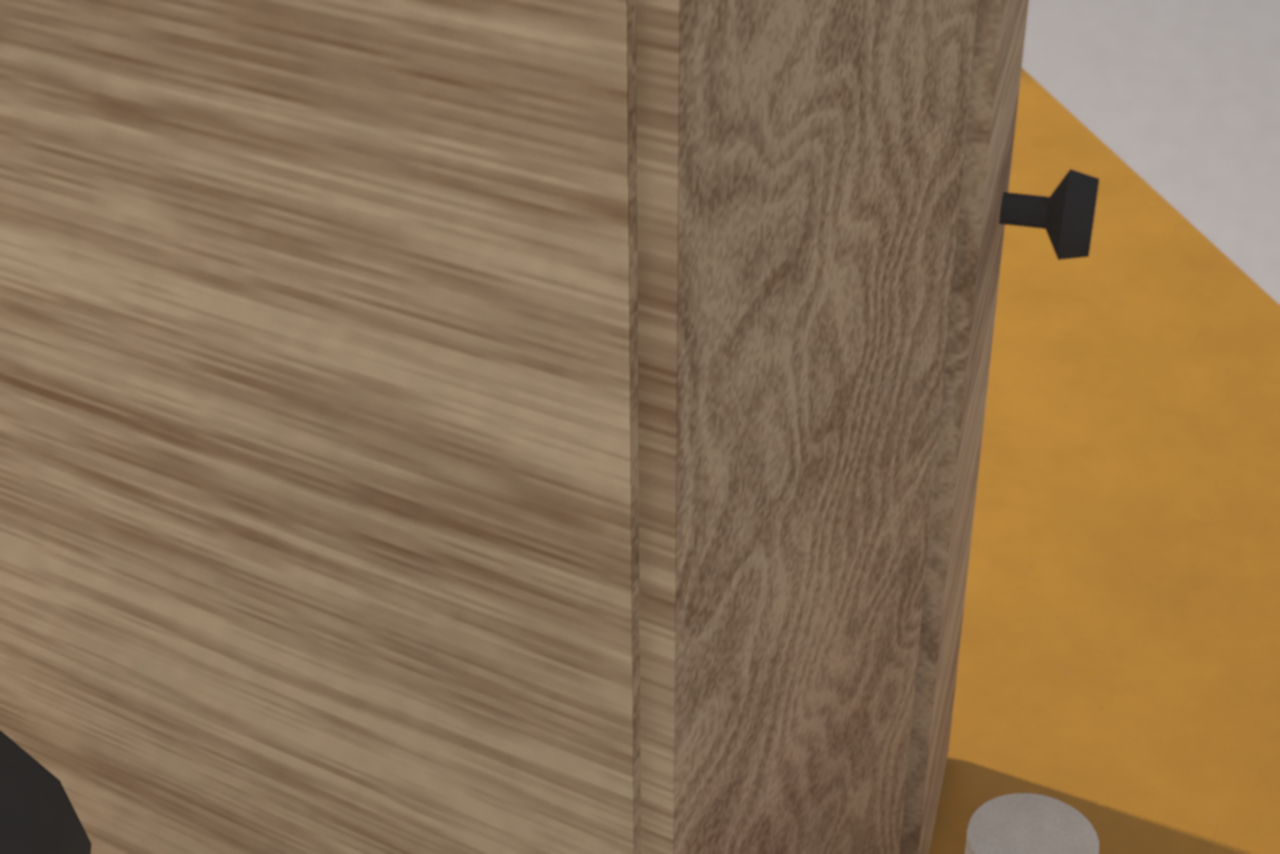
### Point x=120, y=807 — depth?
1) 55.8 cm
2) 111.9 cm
1

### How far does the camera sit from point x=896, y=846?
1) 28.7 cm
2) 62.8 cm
2

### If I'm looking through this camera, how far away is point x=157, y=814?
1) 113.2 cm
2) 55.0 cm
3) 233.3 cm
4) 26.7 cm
2

